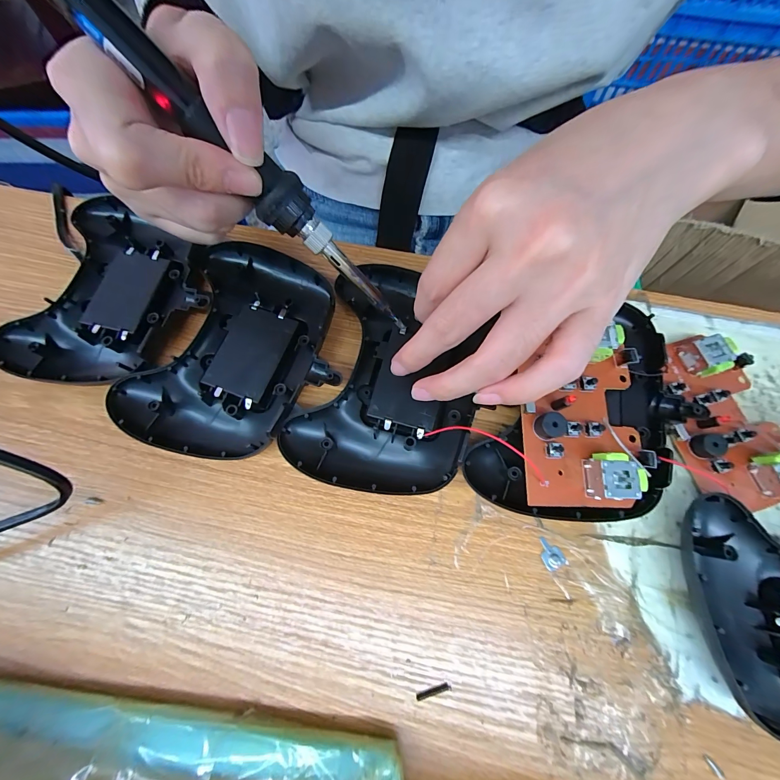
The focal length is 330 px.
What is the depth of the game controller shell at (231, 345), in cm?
18.4
